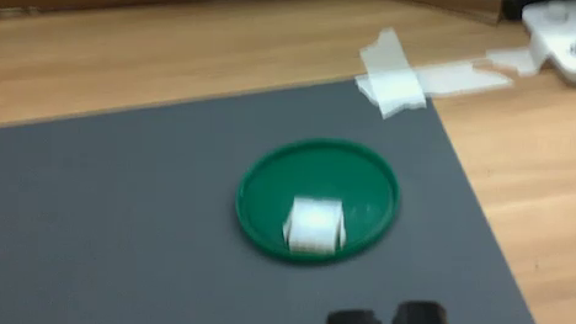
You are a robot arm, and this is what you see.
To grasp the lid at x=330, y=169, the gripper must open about 8.8 cm.
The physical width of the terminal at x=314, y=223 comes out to 3.1 cm.
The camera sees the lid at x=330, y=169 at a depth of 42.5 cm.
